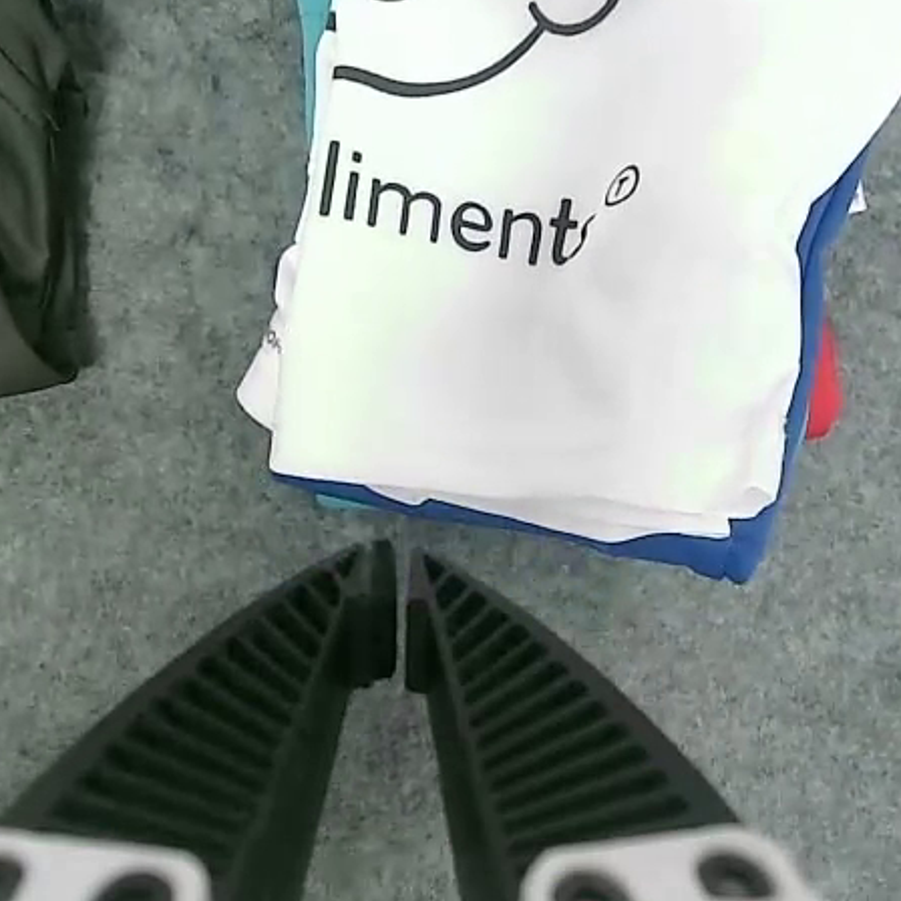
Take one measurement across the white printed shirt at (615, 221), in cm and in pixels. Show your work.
Real size ≈ 13.4 cm
Endpoints: (308, 159), (824, 264)
Size in pixels = √((824 - 308)² + (264 - 159)²) = 527 px
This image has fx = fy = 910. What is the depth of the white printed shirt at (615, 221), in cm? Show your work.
Distance = focal length · real size / size in pixels = 910 · 13.4 / 527 = 23.1 cm
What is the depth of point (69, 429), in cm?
26.5
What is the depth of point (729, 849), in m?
0.07
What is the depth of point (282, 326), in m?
0.23
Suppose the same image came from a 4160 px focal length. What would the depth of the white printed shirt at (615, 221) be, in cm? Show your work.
Distance = focal length · real size / size in pixels = 4160 · 13.4 / 527 = 105.8 cm
